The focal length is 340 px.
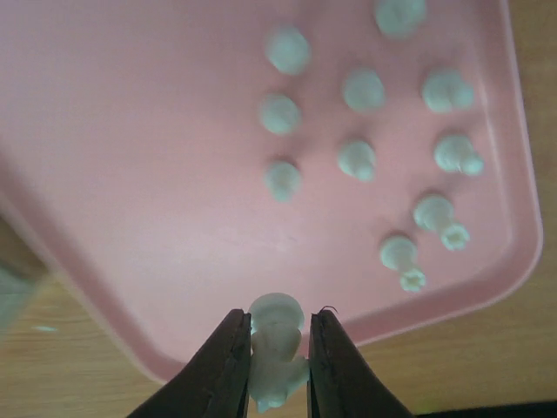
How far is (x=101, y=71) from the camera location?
142mm

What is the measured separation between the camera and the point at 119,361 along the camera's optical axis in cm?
21.6

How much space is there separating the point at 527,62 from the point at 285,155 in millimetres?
108

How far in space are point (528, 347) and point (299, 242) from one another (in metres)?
0.16

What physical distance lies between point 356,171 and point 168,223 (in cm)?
9.5

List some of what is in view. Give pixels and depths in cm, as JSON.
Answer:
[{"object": "pink tray", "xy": [131, 174], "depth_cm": 16.1}]

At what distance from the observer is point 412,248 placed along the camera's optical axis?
0.17 meters

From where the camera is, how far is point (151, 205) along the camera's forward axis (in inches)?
6.58

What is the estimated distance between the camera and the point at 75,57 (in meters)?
0.14

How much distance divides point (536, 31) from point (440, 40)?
3.9cm

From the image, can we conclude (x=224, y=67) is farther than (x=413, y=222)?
No

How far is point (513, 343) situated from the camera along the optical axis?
0.663ft

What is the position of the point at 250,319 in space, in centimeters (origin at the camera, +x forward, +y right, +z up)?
(8.2, -0.7, -2.7)

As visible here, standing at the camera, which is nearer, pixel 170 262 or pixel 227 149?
pixel 227 149

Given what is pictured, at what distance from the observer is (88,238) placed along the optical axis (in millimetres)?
175

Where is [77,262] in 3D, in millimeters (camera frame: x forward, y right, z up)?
(176, -105, -28)

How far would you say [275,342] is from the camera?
85mm

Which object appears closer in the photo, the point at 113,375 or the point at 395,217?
the point at 395,217
